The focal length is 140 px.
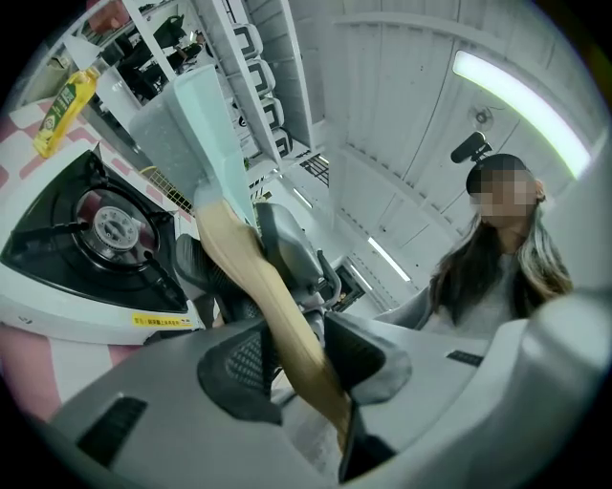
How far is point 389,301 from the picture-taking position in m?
4.530

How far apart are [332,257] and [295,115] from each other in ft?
13.821

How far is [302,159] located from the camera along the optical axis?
1519 mm

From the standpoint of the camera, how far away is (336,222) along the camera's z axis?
4726 millimetres

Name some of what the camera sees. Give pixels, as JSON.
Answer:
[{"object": "bare burner", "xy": [116, 224]}, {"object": "pan", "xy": [196, 125]}, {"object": "handle", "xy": [257, 287]}]

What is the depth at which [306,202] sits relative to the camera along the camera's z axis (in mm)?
5183

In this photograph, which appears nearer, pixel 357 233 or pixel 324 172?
pixel 357 233

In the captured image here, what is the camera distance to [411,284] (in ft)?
10.450

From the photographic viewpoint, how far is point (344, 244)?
491.8 cm

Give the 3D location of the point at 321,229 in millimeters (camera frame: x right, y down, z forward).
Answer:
(544, -517, 5065)

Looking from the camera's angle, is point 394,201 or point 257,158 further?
point 394,201

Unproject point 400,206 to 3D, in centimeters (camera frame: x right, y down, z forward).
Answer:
(164.5, -66.0, 223.7)

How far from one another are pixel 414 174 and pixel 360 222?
2.198 m

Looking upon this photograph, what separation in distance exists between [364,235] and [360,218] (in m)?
0.540

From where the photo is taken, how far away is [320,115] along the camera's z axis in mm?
1840

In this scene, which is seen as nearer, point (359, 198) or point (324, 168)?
point (359, 198)

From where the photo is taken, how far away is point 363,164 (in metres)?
2.110

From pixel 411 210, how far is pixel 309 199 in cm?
356.0
